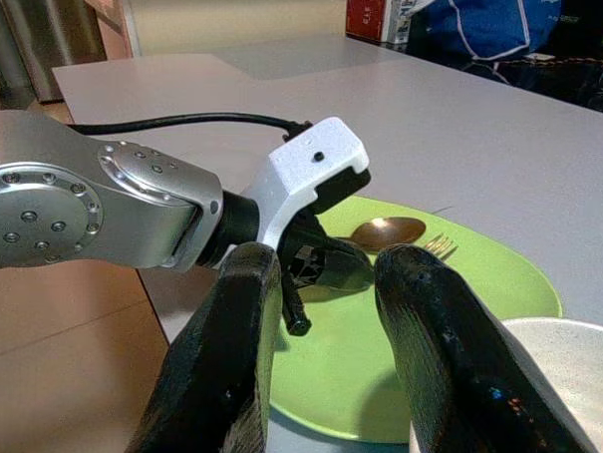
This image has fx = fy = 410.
In this picture, how far from the camera is point (483, 253) (inches)? A rough figure will do. Format: JSON
Answer: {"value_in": 12}
need distance point (421, 41) to point (318, 261)
(Unit: inches) A rough figure will do. Format: JSON
Answer: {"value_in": 35}
Is the distance from the camera to point (552, 251) smaller than the distance from the camera to point (248, 74)? Format: JSON
Answer: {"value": true}
Can you tell how far point (421, 41) is from the camera (inches)? A rough figure will do. Format: JSON
Answer: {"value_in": 38}
Checking: how far is point (531, 241) from point (248, 74) (inches)? A rough figure will do. Format: JSON
Answer: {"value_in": 23}
